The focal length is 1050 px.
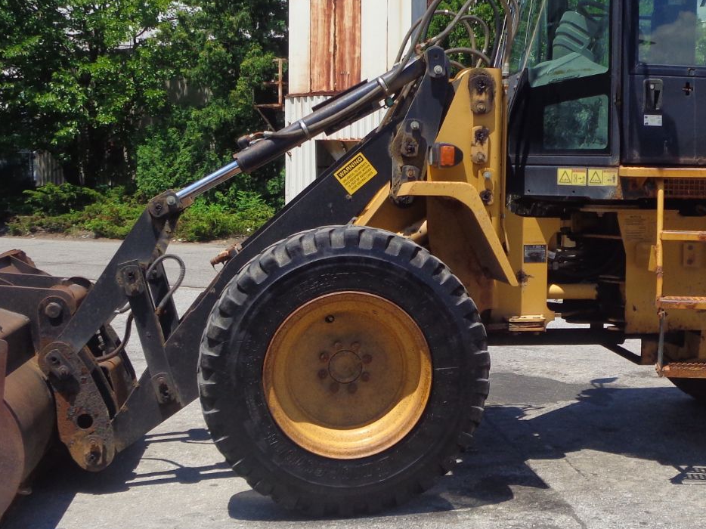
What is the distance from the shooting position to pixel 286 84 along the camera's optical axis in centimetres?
2212

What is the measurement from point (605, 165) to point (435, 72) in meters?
0.95

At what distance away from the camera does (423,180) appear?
16.7 feet

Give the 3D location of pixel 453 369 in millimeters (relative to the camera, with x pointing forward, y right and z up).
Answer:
(4648, 450, -464)

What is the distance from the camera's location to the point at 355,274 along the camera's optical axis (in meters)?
4.66

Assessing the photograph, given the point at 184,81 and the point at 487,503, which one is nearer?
the point at 487,503

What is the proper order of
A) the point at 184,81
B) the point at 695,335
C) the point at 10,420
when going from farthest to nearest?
the point at 184,81 → the point at 695,335 → the point at 10,420

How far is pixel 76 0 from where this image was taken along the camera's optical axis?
22844mm

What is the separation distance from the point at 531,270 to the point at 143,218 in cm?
193

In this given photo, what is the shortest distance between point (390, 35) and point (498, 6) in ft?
44.1

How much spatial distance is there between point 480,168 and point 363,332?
1021 mm

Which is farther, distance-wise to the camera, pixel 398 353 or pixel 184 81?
pixel 184 81

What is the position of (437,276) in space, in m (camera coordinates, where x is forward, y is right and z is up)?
(4.68, 0.38, -0.05)

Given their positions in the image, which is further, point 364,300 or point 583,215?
point 583,215

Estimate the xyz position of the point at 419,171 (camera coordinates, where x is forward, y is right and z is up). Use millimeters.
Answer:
(5073, 323, 454)

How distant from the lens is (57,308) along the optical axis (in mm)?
5198

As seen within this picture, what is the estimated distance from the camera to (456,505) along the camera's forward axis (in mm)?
4877

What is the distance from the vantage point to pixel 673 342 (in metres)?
5.44

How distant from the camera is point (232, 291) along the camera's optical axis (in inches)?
183

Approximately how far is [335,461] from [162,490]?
105 centimetres

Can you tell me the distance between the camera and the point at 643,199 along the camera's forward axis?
205 inches

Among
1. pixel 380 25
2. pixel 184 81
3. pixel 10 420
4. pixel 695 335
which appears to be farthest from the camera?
pixel 184 81

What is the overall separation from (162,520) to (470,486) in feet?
4.76
